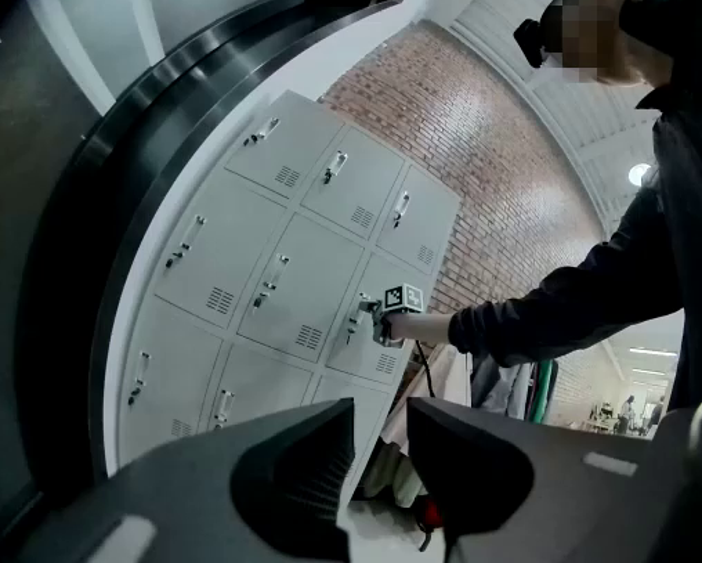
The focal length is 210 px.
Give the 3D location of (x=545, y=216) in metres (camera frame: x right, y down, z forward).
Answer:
(2.393, -0.890, 1.928)

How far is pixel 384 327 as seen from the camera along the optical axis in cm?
50.7

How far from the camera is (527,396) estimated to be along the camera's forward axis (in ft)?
3.112

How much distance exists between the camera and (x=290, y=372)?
61.3 cm

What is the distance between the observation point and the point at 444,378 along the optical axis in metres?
0.922

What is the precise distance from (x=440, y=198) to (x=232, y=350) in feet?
3.189

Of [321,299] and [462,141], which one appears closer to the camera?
[321,299]

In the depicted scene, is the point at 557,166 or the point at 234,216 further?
the point at 557,166

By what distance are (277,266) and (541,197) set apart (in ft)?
10.204

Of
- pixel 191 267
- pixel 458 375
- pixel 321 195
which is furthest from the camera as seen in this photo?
pixel 458 375

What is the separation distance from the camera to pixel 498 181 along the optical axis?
1650 mm

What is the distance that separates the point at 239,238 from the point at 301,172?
301mm

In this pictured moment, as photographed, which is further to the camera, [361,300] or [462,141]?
[462,141]

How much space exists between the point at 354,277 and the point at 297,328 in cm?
24.6

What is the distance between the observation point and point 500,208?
1.612 meters

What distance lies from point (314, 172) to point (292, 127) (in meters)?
0.208

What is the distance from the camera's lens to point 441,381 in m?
0.922

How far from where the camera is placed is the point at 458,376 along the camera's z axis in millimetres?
922

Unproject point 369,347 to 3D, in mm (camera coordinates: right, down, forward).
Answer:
(61, 228, 690)

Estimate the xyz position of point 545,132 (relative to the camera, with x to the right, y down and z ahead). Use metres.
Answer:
(3.339, -2.843, 2.387)

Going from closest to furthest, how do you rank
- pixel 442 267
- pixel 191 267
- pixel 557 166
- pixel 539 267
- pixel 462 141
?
1. pixel 191 267
2. pixel 442 267
3. pixel 462 141
4. pixel 539 267
5. pixel 557 166

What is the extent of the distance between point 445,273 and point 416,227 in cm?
68.8

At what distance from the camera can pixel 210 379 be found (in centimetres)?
54.4
